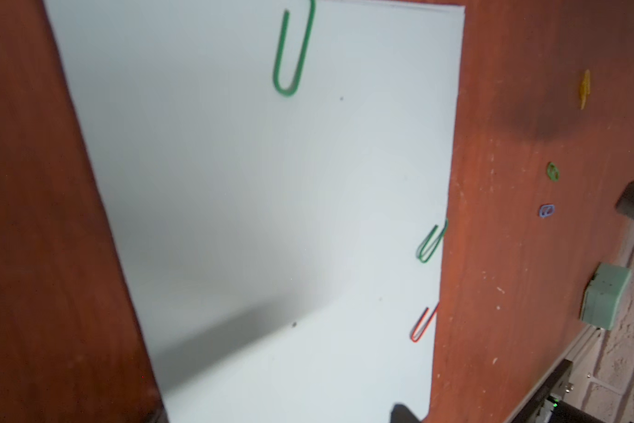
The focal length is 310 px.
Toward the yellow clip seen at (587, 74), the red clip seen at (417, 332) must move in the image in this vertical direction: up.
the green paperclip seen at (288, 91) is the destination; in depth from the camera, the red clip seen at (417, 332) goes closer
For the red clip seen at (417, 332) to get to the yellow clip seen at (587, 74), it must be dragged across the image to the right.
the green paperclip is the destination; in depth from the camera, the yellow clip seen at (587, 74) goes closer
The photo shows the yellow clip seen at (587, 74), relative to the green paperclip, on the right.
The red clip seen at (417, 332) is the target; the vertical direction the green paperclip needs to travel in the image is down.
